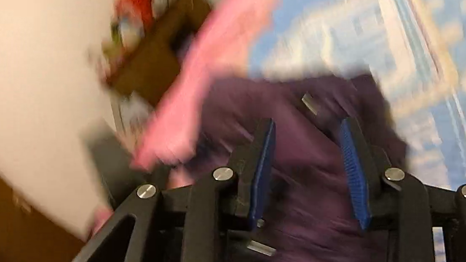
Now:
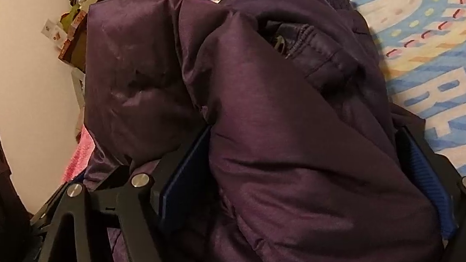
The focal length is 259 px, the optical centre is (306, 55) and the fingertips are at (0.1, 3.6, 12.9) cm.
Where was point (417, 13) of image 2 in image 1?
[411, 81]
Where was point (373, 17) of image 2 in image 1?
[387, 82]
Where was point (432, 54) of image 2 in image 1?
[417, 107]
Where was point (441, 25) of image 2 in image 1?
[424, 89]
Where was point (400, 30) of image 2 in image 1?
[401, 92]
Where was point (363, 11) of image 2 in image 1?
[379, 77]
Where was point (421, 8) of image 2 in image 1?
[414, 78]
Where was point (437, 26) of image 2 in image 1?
[422, 89]
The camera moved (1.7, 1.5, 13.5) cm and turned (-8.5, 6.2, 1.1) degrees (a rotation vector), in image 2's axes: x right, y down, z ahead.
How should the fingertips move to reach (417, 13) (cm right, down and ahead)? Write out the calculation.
Match in image 1: (411, 81)
Lens distortion: too large to triangulate
Depth by eye: about 16.6 cm
Right of the camera: about 7.7 cm
Down from the camera: about -2.9 cm
From the fingertips = (right, down, depth) - fingertips = (7.7, -2.9, 16.6) - (0.1, 3.6, 12.9) = (7.6, -6.5, 3.7) cm
If I closed now, would that point be between the fingertips? no
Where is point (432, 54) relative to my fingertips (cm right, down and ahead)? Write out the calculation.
Match in image 1: (417, 107)
Lens distortion: too large to triangulate
Depth by eye: about 14.3 cm
Right of the camera: about 7.6 cm
Down from the camera: about -0.1 cm
From the fingertips = (right, down, depth) - fingertips = (7.6, -0.1, 14.3) - (0.1, 3.6, 12.9) = (7.5, -3.7, 1.4) cm
If I closed now, would that point be between the fingertips? no
